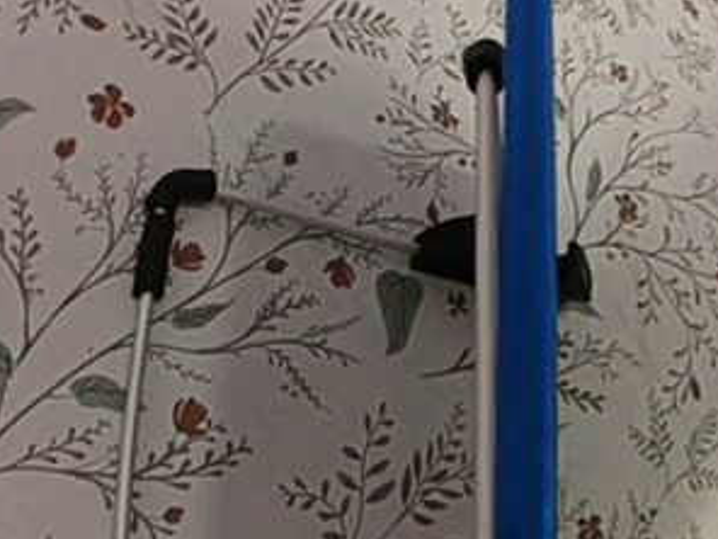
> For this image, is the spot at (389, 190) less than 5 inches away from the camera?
No
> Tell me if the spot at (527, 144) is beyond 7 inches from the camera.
No
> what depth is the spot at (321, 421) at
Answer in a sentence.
The spot at (321, 421) is at a depth of 10.5 inches.
